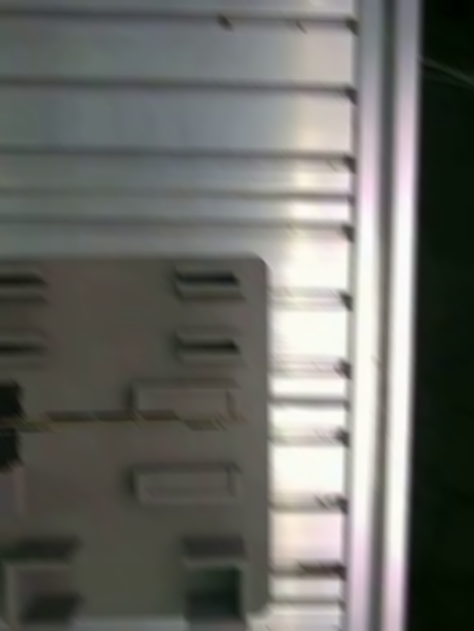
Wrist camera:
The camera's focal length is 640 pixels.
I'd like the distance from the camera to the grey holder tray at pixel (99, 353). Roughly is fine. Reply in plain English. It's roughly 36 cm from the lens.
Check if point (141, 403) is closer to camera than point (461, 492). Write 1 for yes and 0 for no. 1
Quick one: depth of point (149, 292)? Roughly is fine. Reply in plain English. Roughly 36 cm from the viewpoint.
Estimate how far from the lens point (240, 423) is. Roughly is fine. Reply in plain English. Looks like 35 cm.
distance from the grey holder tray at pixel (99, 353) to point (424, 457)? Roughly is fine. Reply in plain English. 96 cm
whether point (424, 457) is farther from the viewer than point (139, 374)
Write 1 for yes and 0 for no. 1
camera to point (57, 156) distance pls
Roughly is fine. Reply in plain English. 38 cm.
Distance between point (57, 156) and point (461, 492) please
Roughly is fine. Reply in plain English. Just about 105 cm.
